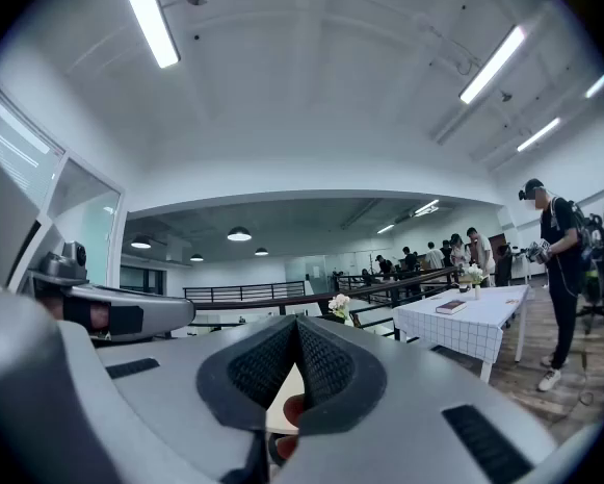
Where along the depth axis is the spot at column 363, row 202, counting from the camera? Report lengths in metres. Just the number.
4.78
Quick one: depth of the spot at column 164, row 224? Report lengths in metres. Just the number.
3.79
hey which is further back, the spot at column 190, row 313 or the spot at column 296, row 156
spot at column 296, row 156
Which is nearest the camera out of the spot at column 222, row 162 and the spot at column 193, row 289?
spot at column 222, row 162
